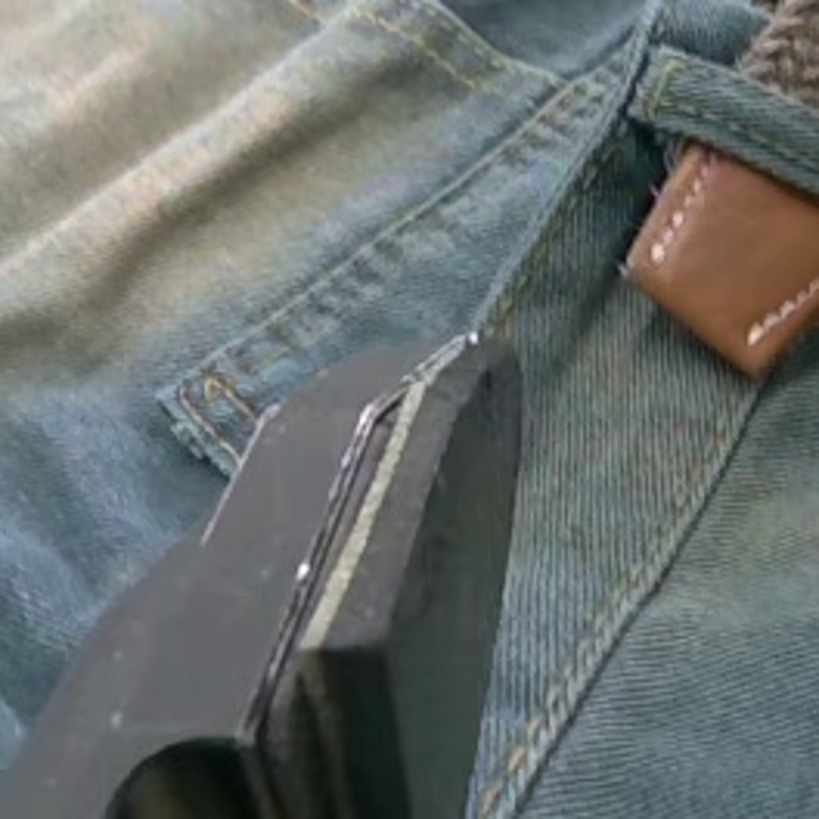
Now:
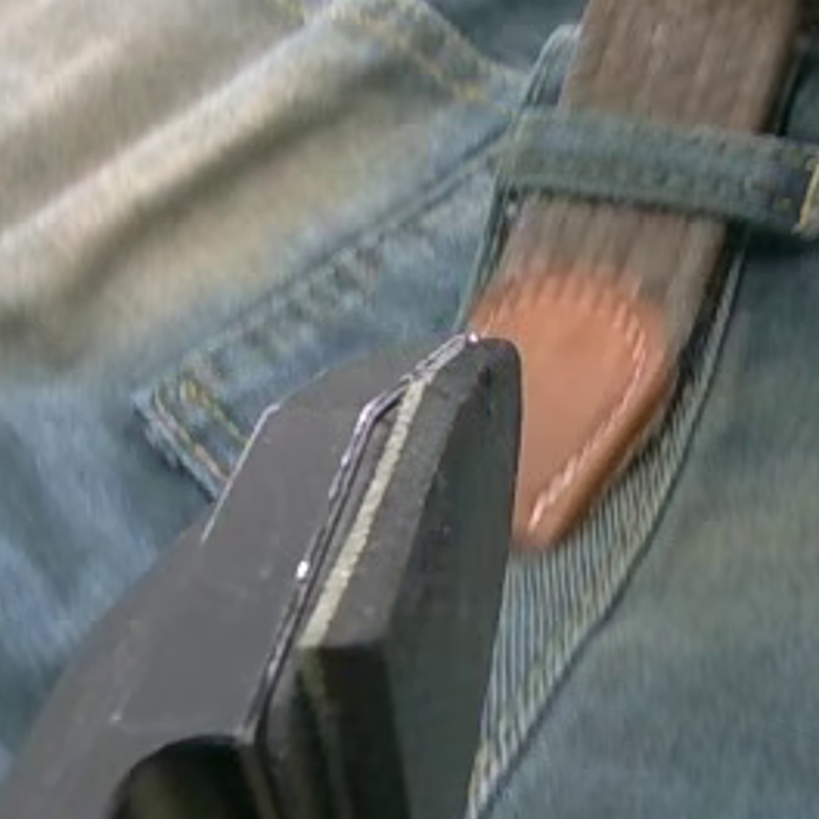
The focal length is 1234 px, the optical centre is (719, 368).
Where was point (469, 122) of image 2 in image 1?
[486, 115]
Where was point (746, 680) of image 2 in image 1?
[785, 650]
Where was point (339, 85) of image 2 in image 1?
[355, 84]
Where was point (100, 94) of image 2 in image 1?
[122, 102]
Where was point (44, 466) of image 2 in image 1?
[74, 464]
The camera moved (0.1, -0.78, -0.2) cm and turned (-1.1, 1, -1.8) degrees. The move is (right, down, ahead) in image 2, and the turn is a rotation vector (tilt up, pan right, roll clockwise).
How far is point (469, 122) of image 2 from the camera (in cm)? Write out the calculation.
Same point in image 1: (486, 115)
Lens distortion: small
With the camera's turn undone = (486, 115) rotated by (1.1, -1, 1.8) degrees = (471, 82)
Shift in y = 82 - 122 = -40 px
Pixels from centre = 82 - 368 = -286 px
Depth = (focal length * move down - pixels from centre * move ahead) / shift = (1234 * (-0.78) - (-286) * (-0.2)) / (-40) = (-962.52 - 57.2) / (-40) = -1019.72 / (-40) = 25.5 cm
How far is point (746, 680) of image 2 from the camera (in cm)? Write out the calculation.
Same point in image 1: (785, 650)
Lens distortion: small
With the camera's turn undone = (785, 650) rotated by (1.1, -1, 1.8) degrees = (755, 627)
Shift in y = 627 - 680 = -53 px
Pixels from centre = 627 - 368 = 259 px
Depth = (focal length * move down - pixels from centre * move ahead) / shift = (1234 * (-0.78) - 259 * (-0.2)) / (-53) = (-962.52 - (-51.8)) / (-53) = -910.72 / (-53) = 17.2 cm
